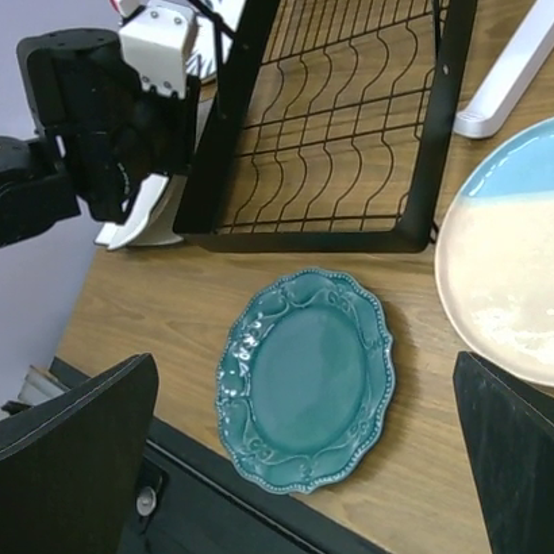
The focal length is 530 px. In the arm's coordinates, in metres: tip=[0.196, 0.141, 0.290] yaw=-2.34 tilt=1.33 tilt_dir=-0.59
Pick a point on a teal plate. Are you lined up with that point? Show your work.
Teal plate: pixel (307, 376)
Going straight down, the gripper lands at: (550, 452)
Error right in the picture ~ -0.204 m
Error up in the picture ~ 0.085 m
Picture right, in the arm's axes = (cos(yaw), sin(yaw)) = (cos(-2.34), sin(-2.34)) = (-0.696, -0.718)
Picture up, in the arm's axes = (-sin(yaw), cos(yaw)) = (0.718, -0.696)
Move = error right * picture right + error up * picture up = -0.204 * (-0.696, -0.718) + 0.085 * (0.718, -0.696) = (0.203, 0.087) m
New position = tip + move = (0.196, 0.141) + (0.203, 0.087) = (0.399, 0.228) m
Distance to move = sqrt(0.203**2 + 0.087**2) = 0.221 m
Lined up (within 0.02 m)? 0.221 >= 0.02, so no
